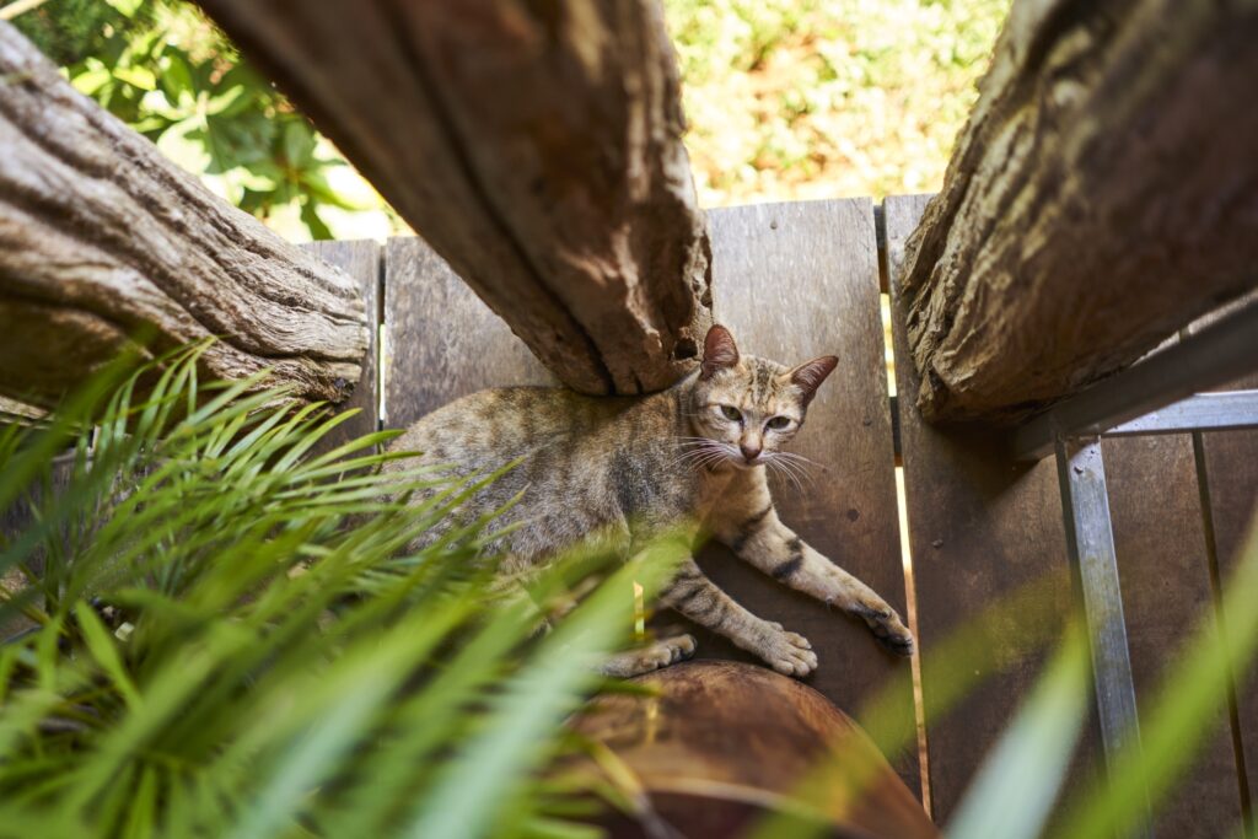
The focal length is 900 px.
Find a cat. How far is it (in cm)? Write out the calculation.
Position in the image: (659, 488)
Opposite edges: (439, 409), (910, 635)
Apparent size = √((910 − 439)² + (635 − 409)²) = 522 px
Actual size ≈ 47.0 cm
Distance from the camera = focal length × actual size / apparent size = 900 × 47.0 / 522 = 81.0 cm
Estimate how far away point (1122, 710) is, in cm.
69.0
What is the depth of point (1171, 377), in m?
0.568
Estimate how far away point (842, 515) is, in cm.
83.3
